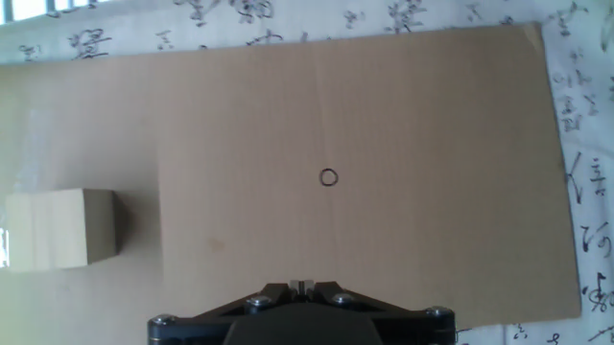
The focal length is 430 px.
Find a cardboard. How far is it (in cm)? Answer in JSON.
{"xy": [416, 110], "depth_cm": 41.8}
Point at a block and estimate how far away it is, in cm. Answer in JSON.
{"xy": [60, 228], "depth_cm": 33.5}
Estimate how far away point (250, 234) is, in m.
0.401
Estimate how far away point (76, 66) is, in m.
0.407
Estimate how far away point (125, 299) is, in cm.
39.1
